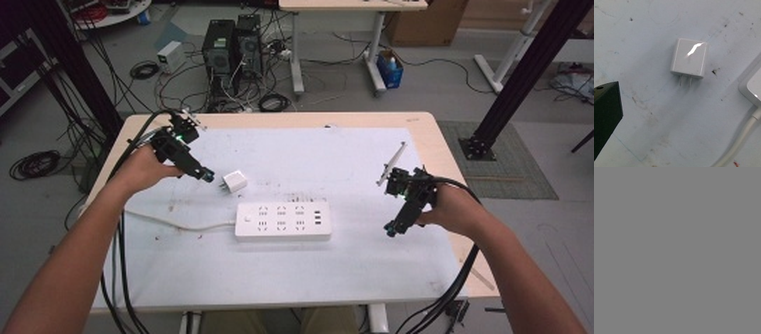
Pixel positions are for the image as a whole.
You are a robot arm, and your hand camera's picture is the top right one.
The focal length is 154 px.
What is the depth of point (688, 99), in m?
0.225
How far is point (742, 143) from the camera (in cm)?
21.3
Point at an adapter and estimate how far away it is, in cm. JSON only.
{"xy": [689, 57], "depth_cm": 20.6}
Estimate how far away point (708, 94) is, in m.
0.226
